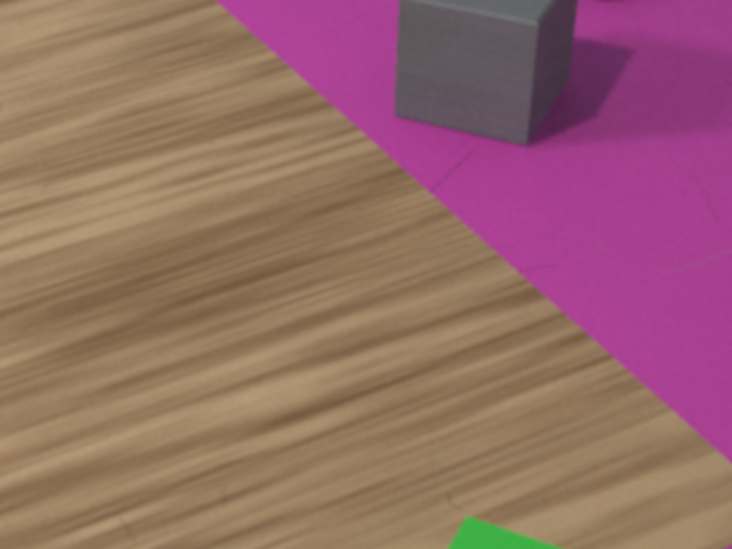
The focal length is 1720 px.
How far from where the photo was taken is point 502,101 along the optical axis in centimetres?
48.9

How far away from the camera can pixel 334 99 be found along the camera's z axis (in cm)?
51.4

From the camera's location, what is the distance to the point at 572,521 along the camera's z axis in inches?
14.85

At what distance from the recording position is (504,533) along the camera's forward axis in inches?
13.31

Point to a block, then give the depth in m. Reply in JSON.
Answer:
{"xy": [486, 40], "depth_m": 0.480}

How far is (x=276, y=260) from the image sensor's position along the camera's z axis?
1.474 ft

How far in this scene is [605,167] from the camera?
488 mm
